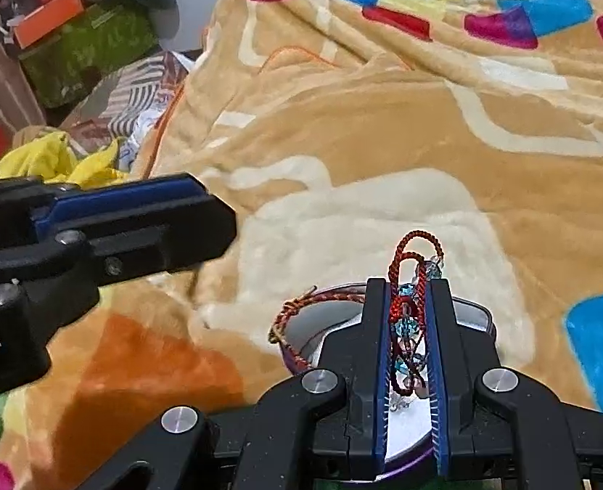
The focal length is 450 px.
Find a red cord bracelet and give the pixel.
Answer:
(411, 277)

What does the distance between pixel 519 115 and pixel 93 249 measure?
32.7 centimetres

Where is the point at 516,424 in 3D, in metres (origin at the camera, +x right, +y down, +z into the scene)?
(0.035, 0.032, 0.066)

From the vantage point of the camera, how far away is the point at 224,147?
411mm

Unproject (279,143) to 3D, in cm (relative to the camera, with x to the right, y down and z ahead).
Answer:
(-2.0, -8.5, 37.4)

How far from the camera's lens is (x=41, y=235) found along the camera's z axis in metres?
0.123

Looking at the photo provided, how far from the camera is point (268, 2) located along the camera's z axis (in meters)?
0.618

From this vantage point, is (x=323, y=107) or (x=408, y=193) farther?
(x=323, y=107)

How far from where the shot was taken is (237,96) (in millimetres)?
560

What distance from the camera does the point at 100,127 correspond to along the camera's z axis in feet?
3.381

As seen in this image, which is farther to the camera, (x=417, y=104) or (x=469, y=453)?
(x=417, y=104)

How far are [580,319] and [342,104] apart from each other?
257 mm

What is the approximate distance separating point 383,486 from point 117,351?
0.165 meters

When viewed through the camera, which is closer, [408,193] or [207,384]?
[207,384]

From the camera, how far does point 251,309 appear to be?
27.5 centimetres

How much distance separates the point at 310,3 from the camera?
1.939 feet

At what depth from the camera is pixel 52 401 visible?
0.696 ft

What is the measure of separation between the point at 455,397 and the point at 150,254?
80mm
